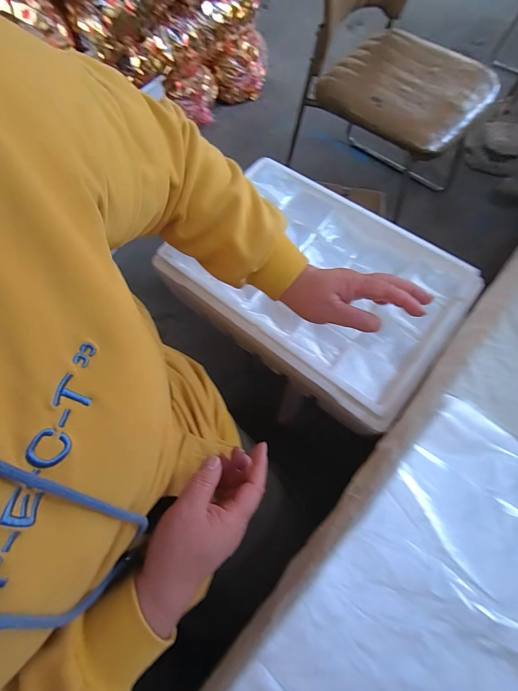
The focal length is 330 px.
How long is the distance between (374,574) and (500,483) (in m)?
0.165

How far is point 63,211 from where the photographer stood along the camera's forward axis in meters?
0.178

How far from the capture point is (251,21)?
1191 mm

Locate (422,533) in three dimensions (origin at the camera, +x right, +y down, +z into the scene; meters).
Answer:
(0.166, 0.190, 0.332)

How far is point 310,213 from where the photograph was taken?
578 mm

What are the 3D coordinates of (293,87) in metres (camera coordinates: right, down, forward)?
(0.136, -1.010, 1.285)

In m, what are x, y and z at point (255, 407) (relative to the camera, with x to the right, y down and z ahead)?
(-0.010, 0.182, 0.965)

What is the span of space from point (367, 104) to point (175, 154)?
761 mm

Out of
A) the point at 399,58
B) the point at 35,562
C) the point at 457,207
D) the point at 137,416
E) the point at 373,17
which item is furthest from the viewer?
the point at 373,17

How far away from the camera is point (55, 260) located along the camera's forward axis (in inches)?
6.92

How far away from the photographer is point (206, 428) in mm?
398

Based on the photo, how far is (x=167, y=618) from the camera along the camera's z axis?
10.24 inches

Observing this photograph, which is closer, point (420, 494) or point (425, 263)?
point (420, 494)

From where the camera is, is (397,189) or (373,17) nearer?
(397,189)

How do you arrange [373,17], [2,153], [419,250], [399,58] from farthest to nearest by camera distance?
[373,17] → [399,58] → [419,250] → [2,153]

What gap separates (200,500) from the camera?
28.9cm

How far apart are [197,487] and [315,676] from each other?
0.202 meters

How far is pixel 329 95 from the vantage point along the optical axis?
0.849 metres

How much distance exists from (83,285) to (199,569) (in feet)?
0.779

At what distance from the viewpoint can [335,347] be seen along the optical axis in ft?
1.623

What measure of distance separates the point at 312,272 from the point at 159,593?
0.323 m

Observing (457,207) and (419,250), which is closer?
(419,250)

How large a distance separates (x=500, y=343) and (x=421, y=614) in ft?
1.024
